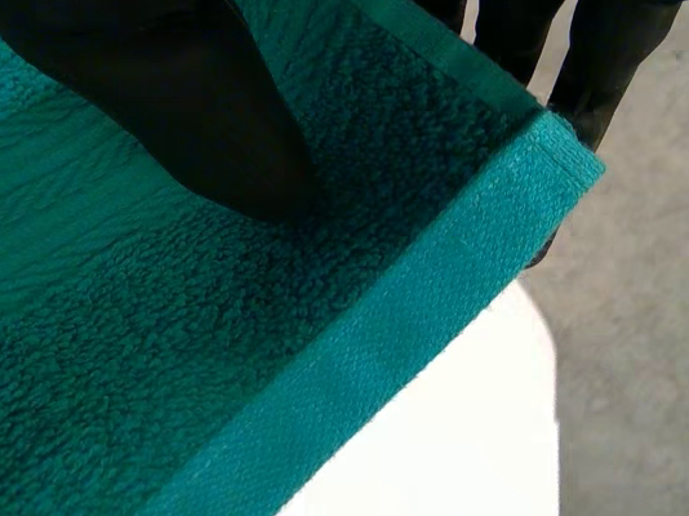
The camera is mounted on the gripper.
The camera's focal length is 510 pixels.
Checking the point at (515,336) against the point at (617,465), the one with less depth is the point at (515,336).
Measured from the camera, the point at (654,287) is 21 inches away.
The segment joining the point at (654,287) and the point at (632,142) has a length of 6 inches.
For the point at (327,480) versus the point at (505,497), the deeper object is the point at (505,497).
For the point at (581,454) versus the point at (632,142), the deeper object is the point at (581,454).
The Euclidean distance from the point at (327,480) to the point at (515,336) measures 13 inches.
